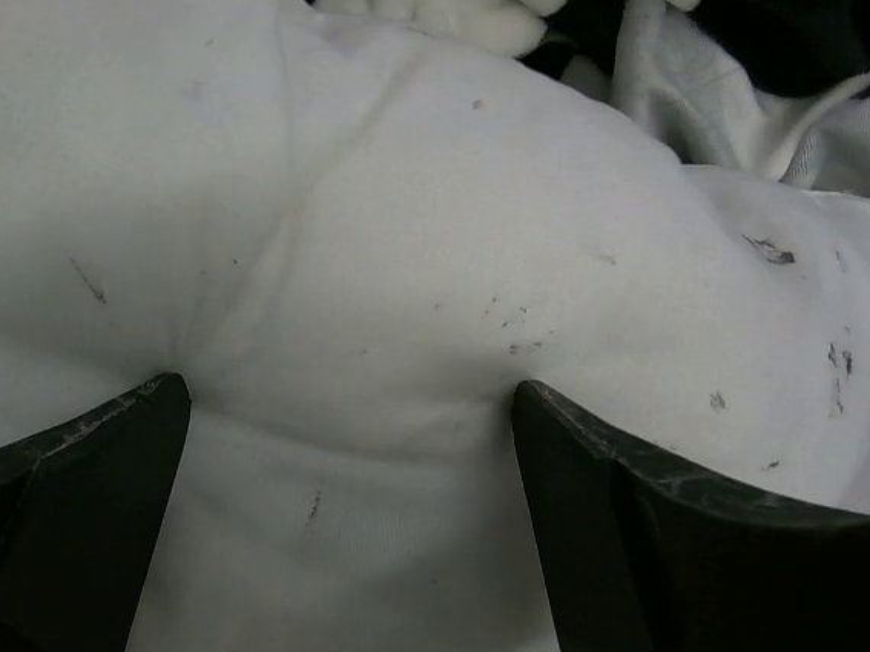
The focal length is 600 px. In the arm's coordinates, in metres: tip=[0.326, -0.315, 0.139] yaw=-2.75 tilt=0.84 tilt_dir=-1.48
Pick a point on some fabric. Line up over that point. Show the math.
Fabric: at (353, 223)
Going straight down, the gripper lands at: (345, 392)
Error right in the picture: about -0.003 m
Error up in the picture: about 0.040 m
Picture right, in the arm's axes = (cos(yaw), sin(yaw)) = (cos(-2.75), sin(-2.75)) = (-0.924, -0.382)
Picture up, in the arm's axes = (-sin(yaw), cos(yaw)) = (0.382, -0.924)
Move = error right * picture right + error up * picture up = -0.003 * (-0.924, -0.382) + 0.040 * (0.382, -0.924) = (0.018, -0.036) m
Goal = tip + move = (0.326, -0.315) + (0.018, -0.036) = (0.344, -0.351) m
Length of the move = sqrt(0.018^2 + (-0.036)^2) = 0.040 m
Already lined up (within 0.02 m)? 0.040 >= 0.02, so no
